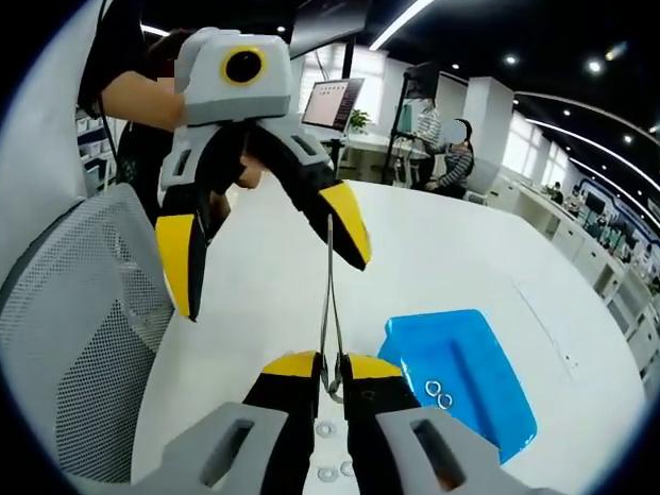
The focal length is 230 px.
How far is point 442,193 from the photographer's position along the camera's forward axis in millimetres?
1920

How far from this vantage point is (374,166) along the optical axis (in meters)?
2.630

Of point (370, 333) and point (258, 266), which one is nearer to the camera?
point (370, 333)

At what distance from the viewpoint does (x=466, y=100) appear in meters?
3.096

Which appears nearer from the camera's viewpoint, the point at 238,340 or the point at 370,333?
the point at 238,340

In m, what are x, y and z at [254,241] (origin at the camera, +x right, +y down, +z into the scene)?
(-0.124, -0.010, 0.354)

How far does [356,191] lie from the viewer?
624 millimetres

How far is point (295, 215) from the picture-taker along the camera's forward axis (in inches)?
17.68

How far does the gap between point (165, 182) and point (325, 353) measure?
0.660 ft

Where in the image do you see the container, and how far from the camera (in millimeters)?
(460, 364), 199 millimeters

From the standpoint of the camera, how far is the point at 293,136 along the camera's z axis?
5.60 inches

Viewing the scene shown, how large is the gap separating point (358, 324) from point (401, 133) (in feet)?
6.003

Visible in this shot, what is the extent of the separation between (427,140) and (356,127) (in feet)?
4.383

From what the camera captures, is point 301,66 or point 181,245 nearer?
point 181,245

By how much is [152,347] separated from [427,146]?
2.388 m

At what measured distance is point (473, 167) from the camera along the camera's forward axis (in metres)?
1.689

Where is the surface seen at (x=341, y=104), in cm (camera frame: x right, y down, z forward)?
(4.1, -52.9, 70.8)

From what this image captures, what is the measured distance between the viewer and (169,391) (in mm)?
135
